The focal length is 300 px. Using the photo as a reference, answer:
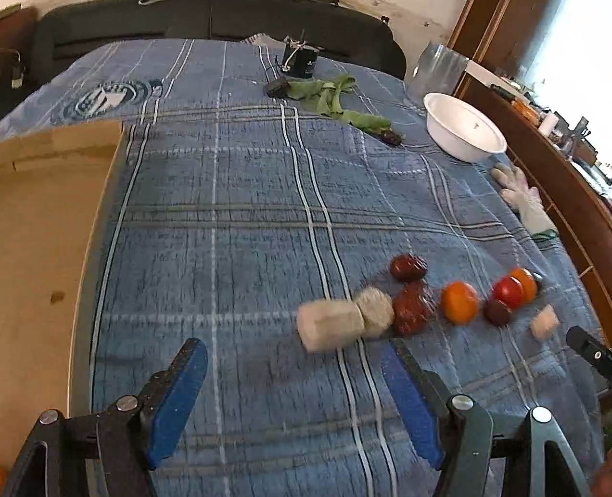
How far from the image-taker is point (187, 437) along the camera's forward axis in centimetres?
11.4

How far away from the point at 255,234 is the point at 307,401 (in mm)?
117

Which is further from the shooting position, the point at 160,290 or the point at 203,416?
the point at 160,290

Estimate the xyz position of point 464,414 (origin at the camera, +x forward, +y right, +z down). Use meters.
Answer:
(0.064, 0.044, 0.045)

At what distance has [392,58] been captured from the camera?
3.673ft

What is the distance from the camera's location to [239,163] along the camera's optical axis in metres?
0.248

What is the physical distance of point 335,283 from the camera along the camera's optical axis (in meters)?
0.197

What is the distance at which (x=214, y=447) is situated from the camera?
0.114m

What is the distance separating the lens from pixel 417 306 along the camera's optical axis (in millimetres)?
177

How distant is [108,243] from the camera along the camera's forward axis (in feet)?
0.549

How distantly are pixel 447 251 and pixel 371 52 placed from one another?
123.4 centimetres

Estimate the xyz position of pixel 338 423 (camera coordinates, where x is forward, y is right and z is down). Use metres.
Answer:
(0.138, 0.018, 0.093)

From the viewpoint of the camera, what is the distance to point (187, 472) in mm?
102

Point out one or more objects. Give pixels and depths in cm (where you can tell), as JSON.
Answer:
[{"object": "red tomato", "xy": [508, 290], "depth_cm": 21.4}, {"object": "blue plaid cloth", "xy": [248, 238], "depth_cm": 20.2}, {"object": "cardboard box", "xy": [7, 252]}, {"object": "clear cup", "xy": [439, 69]}, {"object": "pale cut chunk", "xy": [329, 324], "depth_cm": 15.1}, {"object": "white bowl", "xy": [464, 127], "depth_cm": 43.0}]

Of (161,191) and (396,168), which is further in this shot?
(396,168)

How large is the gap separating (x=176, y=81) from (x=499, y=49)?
4.008ft

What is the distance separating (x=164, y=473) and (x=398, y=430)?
0.128 m
